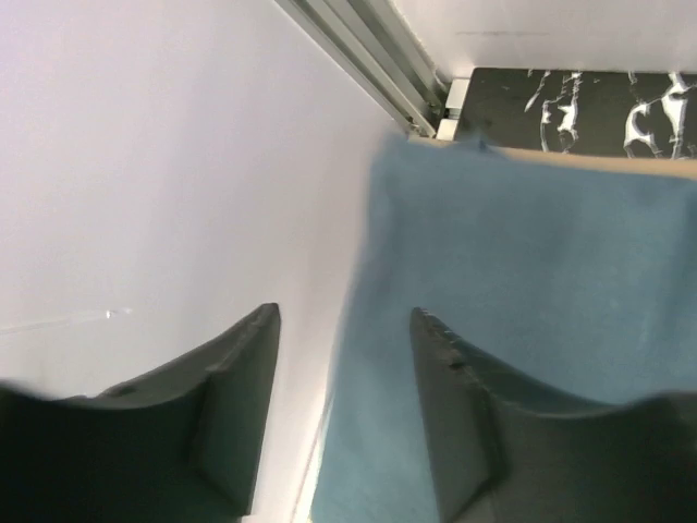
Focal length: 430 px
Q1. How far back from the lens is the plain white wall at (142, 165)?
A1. 16.4 cm

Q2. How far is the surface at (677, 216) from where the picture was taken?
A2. 17.7 cm

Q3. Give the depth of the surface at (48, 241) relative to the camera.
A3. 14.5 cm

